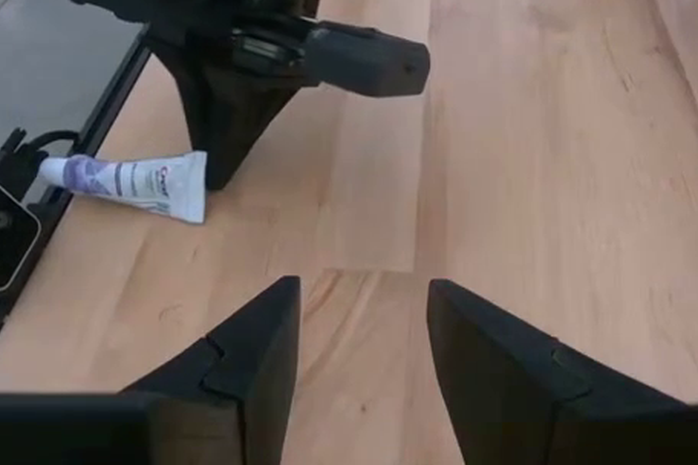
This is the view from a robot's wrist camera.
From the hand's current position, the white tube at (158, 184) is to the left.
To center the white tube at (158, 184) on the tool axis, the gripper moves 10.0 cm left and 2.1 cm down.
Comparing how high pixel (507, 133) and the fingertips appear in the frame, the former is higher.
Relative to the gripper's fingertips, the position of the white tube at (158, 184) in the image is higher.
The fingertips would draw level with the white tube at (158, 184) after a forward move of 15.2 cm.
